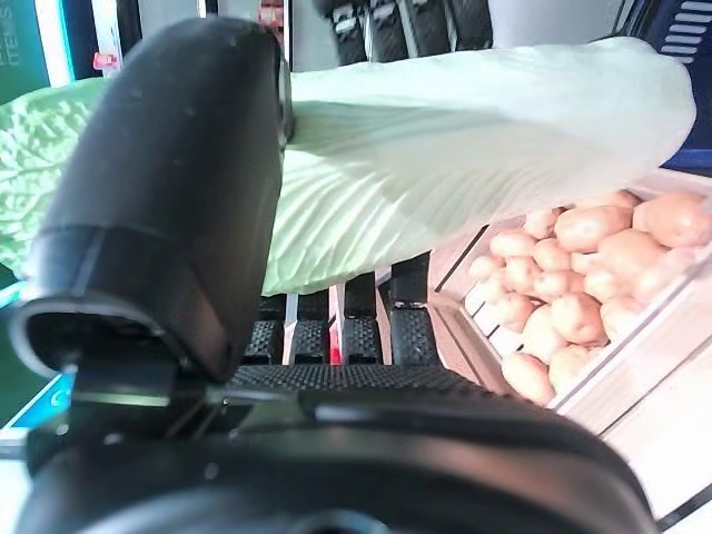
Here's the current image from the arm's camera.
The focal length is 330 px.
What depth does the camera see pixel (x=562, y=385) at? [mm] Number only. 447
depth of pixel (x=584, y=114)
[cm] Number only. 11.5
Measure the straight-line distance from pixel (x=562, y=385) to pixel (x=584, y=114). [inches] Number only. 17.9
